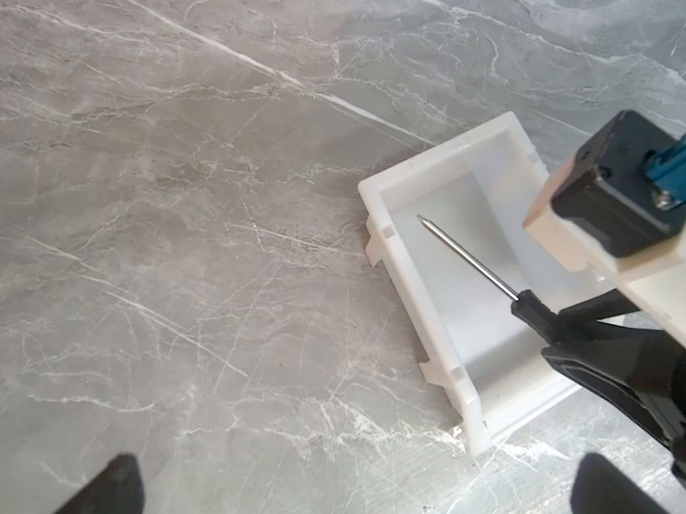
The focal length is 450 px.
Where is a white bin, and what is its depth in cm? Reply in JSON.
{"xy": [477, 179], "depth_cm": 37.4}
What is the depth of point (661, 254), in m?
0.136
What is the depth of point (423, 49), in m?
0.405
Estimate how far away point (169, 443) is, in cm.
30.9
